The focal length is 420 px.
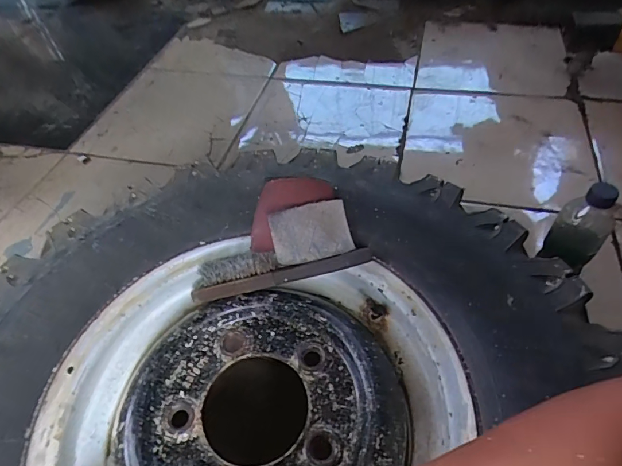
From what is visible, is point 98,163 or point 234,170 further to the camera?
point 98,163

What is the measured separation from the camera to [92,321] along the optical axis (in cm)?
50.1

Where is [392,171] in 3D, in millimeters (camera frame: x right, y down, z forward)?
(120, -91, 617)

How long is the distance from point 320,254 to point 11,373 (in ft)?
1.20

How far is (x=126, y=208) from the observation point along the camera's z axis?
58.8 cm

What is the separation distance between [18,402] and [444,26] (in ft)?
4.14

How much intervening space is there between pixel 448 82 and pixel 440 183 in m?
0.66

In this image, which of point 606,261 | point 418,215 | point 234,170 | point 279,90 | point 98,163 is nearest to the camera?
point 418,215

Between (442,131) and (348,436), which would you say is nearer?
(348,436)

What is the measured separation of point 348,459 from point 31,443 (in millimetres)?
317

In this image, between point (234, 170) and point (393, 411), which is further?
point (234, 170)

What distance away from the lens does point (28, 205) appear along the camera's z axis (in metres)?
0.92

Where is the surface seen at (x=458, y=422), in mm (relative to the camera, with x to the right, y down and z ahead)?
(145, 186, 409)

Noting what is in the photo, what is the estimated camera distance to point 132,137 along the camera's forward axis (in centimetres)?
105.1

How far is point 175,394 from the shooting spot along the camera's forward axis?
0.46 metres

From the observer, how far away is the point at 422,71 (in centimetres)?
115.0

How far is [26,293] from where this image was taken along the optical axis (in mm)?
496

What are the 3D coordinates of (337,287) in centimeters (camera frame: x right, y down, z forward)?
(3.6, 7.3, 55.6)

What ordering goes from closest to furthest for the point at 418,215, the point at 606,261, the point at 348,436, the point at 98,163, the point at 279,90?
the point at 348,436 → the point at 418,215 → the point at 606,261 → the point at 98,163 → the point at 279,90

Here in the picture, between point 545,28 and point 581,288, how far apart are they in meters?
1.09

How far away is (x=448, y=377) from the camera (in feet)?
1.44

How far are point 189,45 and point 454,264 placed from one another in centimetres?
118.2

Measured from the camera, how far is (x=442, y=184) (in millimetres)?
589
